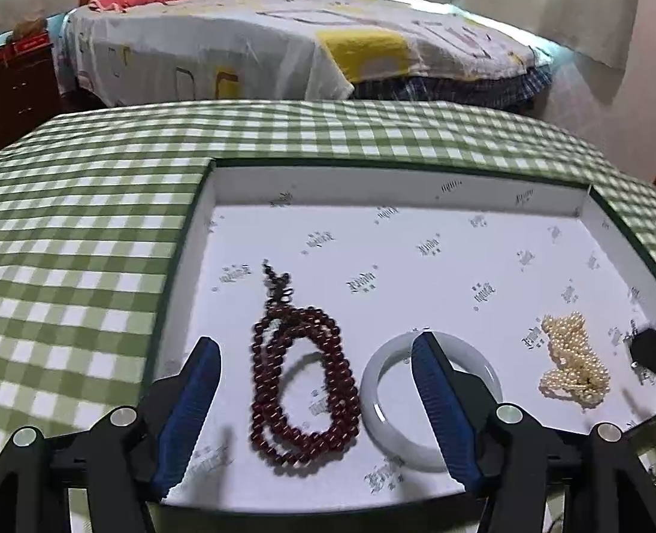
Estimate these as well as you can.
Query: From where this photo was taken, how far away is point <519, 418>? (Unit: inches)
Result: I'd estimate 2.8in.
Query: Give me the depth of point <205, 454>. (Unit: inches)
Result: 5.2in from the camera.
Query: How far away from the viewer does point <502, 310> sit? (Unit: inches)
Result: Close to 8.0in.
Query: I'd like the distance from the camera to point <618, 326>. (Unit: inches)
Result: 7.8in or so.
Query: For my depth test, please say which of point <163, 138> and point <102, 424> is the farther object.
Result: Farther: point <163, 138>
